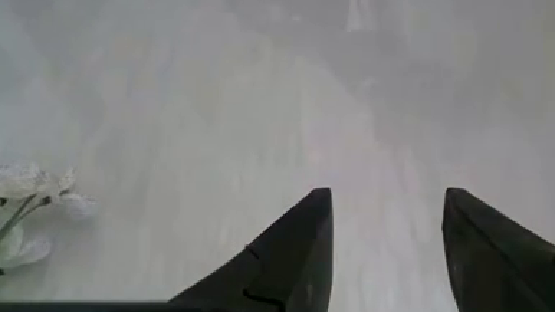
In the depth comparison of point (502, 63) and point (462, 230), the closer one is point (462, 230).
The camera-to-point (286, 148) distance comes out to 262 millimeters.
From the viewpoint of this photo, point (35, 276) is 229 millimeters away.
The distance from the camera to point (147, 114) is 279 millimeters.
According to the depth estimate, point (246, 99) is 283 millimeters from the camera.
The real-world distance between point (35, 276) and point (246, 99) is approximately 137 millimeters.
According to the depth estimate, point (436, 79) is 287 millimeters from the camera.
